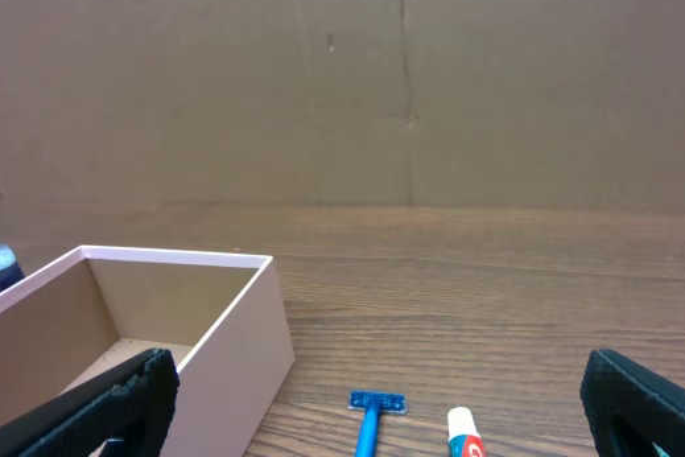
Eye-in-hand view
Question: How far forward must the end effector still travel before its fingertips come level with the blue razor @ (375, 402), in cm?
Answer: 15.6cm

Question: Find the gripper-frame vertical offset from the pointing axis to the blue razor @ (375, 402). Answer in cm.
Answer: down: 18.1cm

